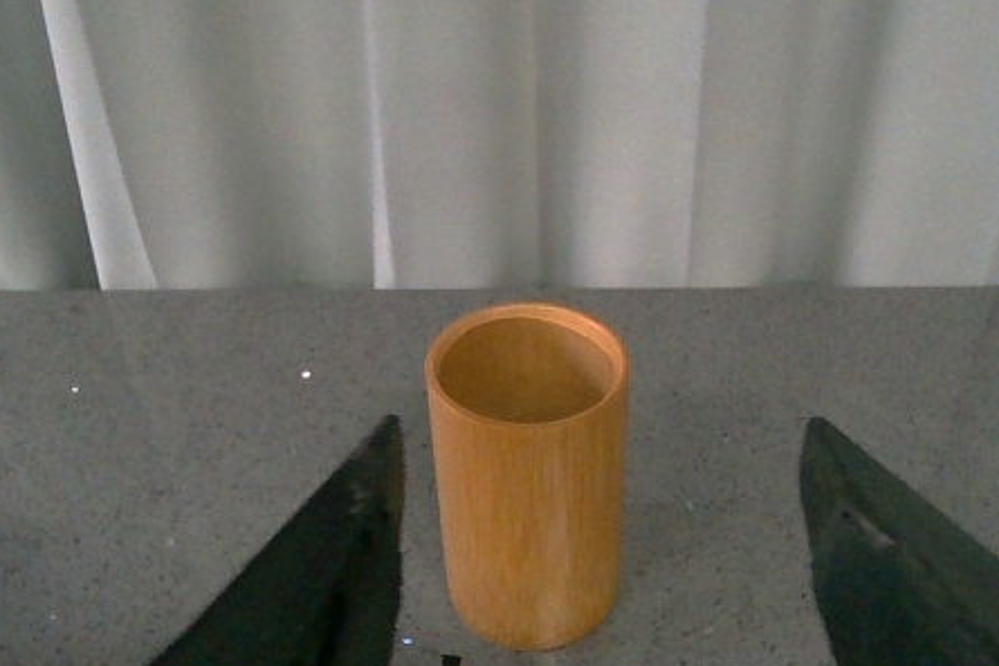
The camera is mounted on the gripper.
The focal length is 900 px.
Along the tool axis, the cup at 528,380 sits beyond the tool tip by 0.25 metres.
